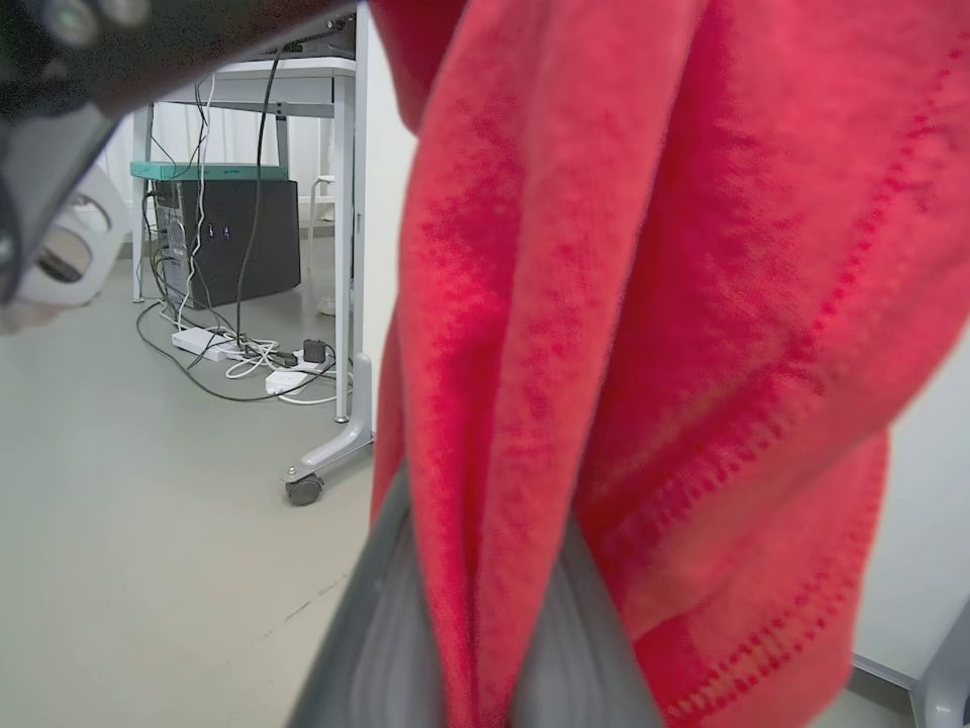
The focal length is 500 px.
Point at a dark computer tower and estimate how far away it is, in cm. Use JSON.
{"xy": [271, 276], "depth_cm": 220.0}
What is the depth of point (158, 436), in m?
1.09
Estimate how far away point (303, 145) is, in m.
2.42
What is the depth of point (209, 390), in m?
1.30
